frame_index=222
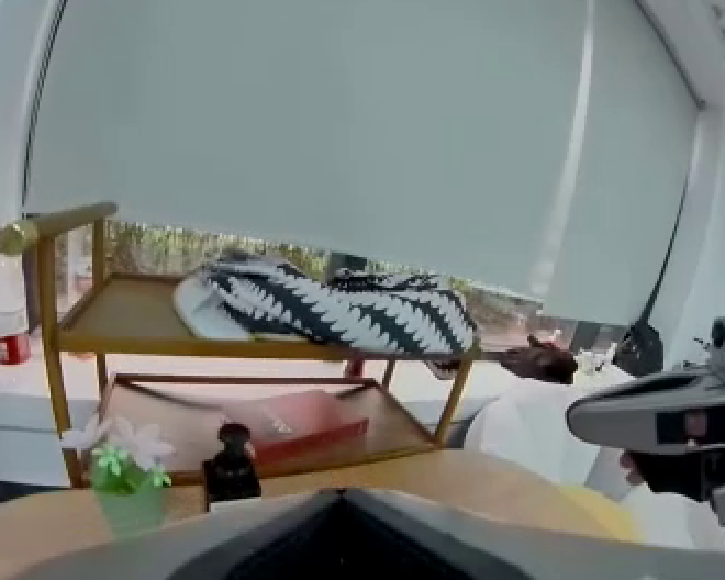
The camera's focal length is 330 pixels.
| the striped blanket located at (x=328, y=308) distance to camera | 407 mm |
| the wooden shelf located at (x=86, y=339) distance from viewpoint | 289 mm |
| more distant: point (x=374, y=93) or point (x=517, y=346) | point (x=517, y=346) |
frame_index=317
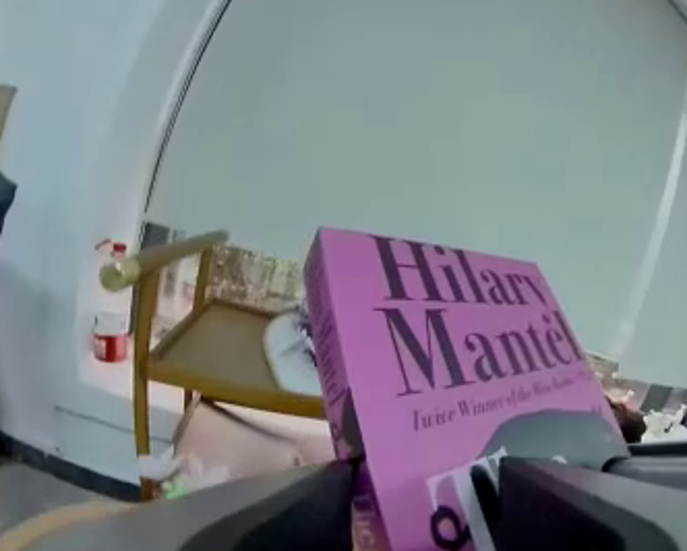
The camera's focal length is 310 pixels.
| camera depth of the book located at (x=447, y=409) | 110 mm |
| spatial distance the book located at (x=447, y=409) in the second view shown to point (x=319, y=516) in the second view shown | 62 mm |
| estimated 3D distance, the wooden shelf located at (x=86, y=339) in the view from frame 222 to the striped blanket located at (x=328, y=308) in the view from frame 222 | 284 mm |
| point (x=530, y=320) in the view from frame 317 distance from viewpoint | 138 mm |
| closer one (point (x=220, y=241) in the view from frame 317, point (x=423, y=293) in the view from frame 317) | point (x=423, y=293) in the view from frame 317 |
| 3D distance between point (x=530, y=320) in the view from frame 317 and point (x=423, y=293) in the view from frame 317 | 62 mm |
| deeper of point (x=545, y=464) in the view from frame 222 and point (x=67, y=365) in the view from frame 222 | point (x=545, y=464) in the view from frame 222 |
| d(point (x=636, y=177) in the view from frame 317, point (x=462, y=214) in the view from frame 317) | 803 mm |
